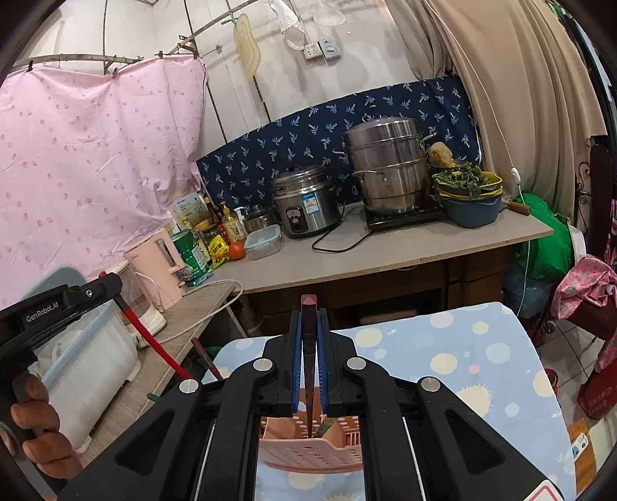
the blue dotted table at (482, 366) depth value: 0.281 metres.
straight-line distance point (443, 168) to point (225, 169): 1.050 metres.
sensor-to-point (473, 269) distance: 0.674 metres.
